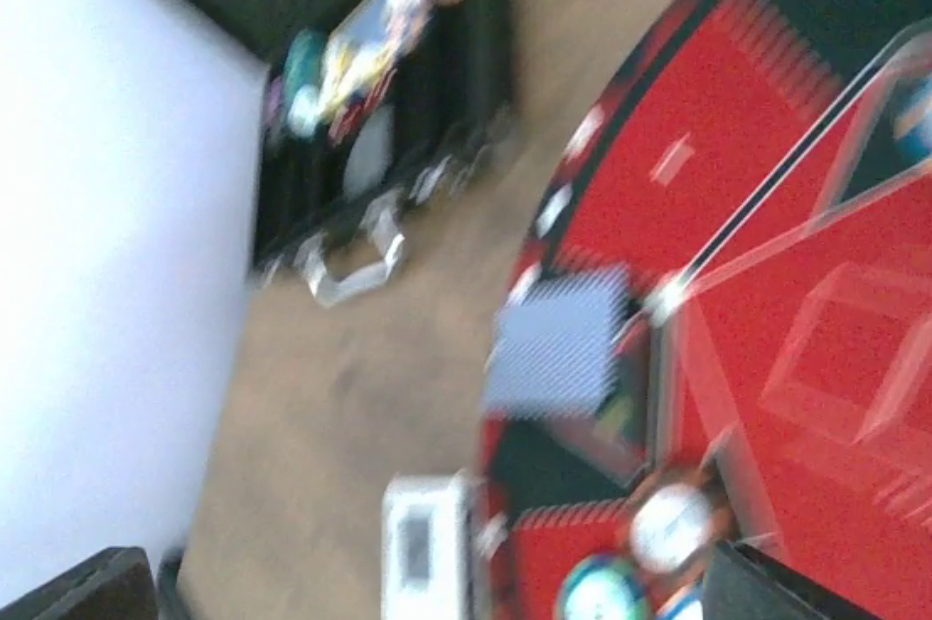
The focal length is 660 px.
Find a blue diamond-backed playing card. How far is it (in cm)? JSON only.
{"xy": [551, 359], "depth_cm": 31.5}
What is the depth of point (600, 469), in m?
0.295
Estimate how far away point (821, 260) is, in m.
0.235
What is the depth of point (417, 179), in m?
0.395
